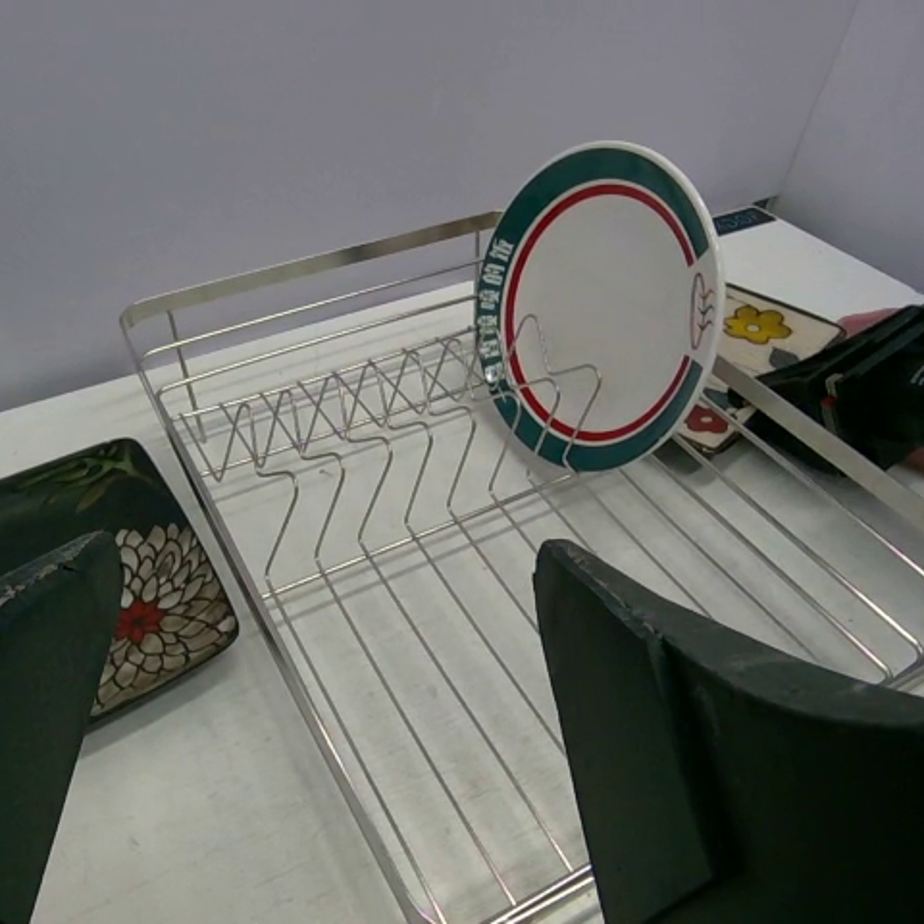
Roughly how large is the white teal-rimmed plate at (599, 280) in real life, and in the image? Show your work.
Physical span: about 19.4 cm
Edge pixels: (599, 143), (599, 468)
Span in pixels = 468 - 143 = 325 px
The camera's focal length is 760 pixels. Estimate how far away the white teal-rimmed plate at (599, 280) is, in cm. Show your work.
Depth = focal length * physical span / span in pixels = 760 * 19.4 / 325 = 45.4 cm
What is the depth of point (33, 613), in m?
0.110
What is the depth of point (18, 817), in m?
0.106
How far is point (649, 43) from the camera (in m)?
0.632
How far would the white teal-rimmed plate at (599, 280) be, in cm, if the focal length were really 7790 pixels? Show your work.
Depth = focal length * physical span / span in pixels = 7790 * 19.4 / 325 = 465.0 cm
